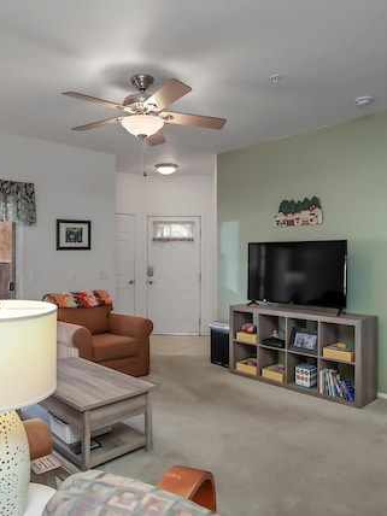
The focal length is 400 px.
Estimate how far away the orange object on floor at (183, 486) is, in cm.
127.0
